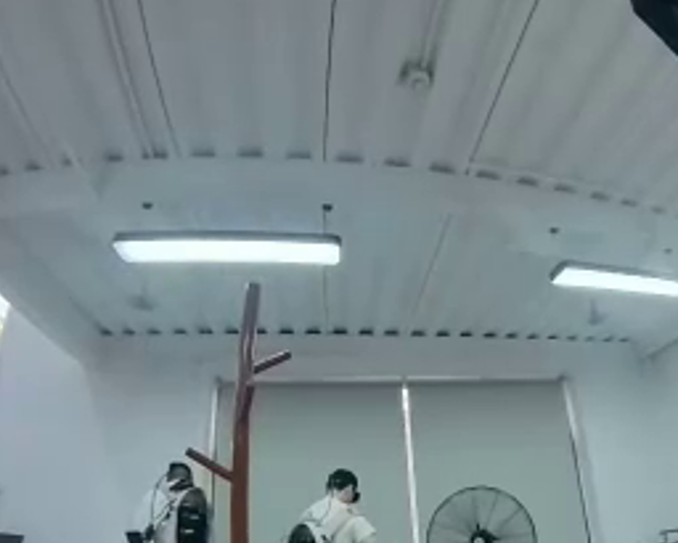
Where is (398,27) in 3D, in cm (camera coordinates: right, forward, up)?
(19.1, 154.7, 97.5)

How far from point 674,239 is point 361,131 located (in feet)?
7.076

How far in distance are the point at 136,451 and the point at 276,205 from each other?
2489 millimetres

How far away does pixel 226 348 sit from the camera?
3.742 m

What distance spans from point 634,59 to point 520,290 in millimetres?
1963

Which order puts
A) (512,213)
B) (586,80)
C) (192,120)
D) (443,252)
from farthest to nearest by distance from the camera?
1. (443,252)
2. (512,213)
3. (192,120)
4. (586,80)

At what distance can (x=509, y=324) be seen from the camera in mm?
3555

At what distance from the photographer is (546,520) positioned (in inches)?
114.04

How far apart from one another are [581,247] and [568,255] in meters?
0.125

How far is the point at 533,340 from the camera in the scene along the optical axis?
3.821 metres

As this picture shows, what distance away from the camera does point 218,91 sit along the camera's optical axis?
5.963 feet

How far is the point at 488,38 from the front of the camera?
1531 mm

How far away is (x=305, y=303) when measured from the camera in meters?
3.294

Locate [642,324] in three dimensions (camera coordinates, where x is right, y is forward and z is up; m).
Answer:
(3.144, 3.409, -0.414)

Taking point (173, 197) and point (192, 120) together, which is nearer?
point (192, 120)

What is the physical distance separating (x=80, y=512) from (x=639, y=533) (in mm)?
5238

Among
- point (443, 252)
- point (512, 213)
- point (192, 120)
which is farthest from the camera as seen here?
point (443, 252)

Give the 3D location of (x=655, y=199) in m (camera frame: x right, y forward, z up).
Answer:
(1.926, 2.069, 0.567)

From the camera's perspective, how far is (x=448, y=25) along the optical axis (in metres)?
1.515

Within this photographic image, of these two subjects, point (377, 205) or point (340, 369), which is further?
point (340, 369)

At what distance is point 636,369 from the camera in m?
3.616

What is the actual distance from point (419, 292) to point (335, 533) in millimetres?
1878
